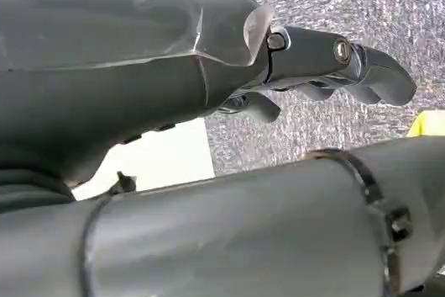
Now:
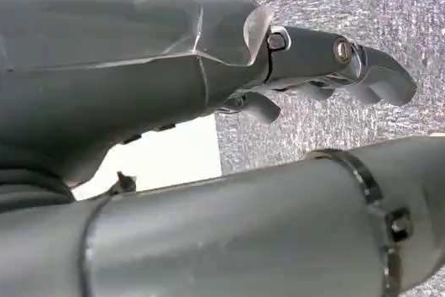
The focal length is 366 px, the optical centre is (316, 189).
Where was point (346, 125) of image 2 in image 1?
[336, 111]
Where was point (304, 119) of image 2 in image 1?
[293, 109]
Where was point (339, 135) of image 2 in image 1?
[330, 122]
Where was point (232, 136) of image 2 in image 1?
[222, 133]
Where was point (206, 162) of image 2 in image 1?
[195, 160]
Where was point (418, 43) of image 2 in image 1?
[403, 21]
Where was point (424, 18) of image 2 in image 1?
out of view
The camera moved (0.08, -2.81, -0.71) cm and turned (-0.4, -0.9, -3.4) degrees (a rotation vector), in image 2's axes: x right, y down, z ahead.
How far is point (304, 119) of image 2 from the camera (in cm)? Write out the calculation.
Same point in image 1: (293, 109)
Lens distortion: small
Without the rotation = (293, 109) rotated by (0.4, 0.9, 3.4) degrees = (304, 105)
Shift in y = 105 - 119 = -14 px
Pixels from centre = 105 - 189 = -84 px
Depth = (focal length * move down - pixels from centre * move ahead) / shift = (366 * (-2.81) - (-84) * (-0.71)) / (-14) = (-1028.46 - 59.64) / (-14) = -1088.1 / (-14) = 77.7 cm
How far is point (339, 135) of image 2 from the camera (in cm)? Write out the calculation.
Same point in image 1: (330, 122)
Lens distortion: small
Without the rotation = (330, 122) rotated by (0.4, 0.9, 3.4) degrees = (340, 120)
Shift in y = 120 - 135 = -15 px
Pixels from centre = 120 - 189 = -69 px
Depth = (focal length * move down - pixels from centre * move ahead) / shift = (366 * (-2.81) - (-69) * (-0.71)) / (-15) = (-1028.46 - 48.99) / (-15) = -1077.45 / (-15) = 71.8 cm
